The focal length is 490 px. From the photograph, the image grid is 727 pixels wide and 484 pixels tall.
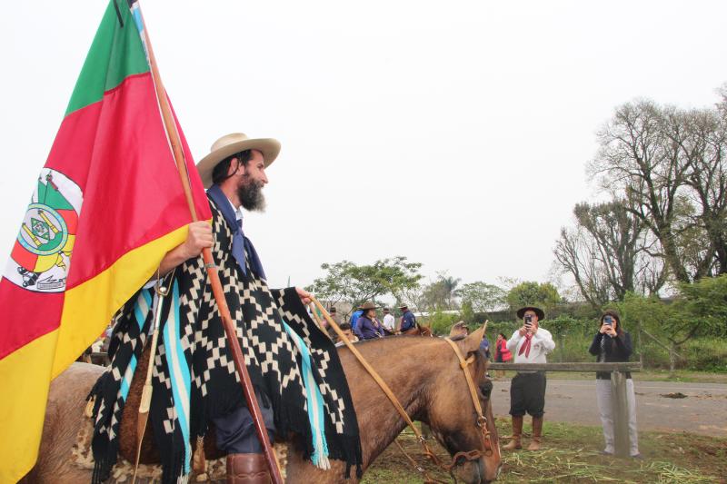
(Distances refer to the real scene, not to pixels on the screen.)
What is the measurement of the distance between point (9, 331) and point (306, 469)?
1.53 m

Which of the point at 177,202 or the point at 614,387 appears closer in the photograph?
the point at 177,202

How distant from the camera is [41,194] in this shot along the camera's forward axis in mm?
2396

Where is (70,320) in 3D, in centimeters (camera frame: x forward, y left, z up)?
(225, 134, -36)

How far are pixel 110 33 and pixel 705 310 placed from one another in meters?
25.1

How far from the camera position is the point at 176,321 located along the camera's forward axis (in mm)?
2332

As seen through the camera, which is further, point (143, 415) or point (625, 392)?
point (625, 392)

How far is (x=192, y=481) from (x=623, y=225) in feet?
128

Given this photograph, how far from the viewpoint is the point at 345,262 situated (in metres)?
43.1

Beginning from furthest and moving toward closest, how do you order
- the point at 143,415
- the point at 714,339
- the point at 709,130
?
the point at 709,130, the point at 714,339, the point at 143,415

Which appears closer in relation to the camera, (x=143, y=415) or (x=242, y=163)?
(x=143, y=415)

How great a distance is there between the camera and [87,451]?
2.25 meters

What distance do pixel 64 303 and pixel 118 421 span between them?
60cm

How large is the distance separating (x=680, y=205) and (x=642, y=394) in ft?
78.8

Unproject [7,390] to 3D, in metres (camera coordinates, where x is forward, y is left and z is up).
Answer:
(2.15, 1.56, -0.65)

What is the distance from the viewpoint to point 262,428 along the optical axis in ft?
6.98

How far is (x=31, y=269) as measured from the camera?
2.32 metres

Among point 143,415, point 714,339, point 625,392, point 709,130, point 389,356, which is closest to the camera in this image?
point 143,415

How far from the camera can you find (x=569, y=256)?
1540 inches

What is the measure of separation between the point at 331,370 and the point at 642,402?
37.6 feet

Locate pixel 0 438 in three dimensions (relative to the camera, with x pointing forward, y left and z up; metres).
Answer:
(2.09, 1.55, -0.84)

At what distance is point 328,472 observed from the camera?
2.52m

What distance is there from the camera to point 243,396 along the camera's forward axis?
226cm
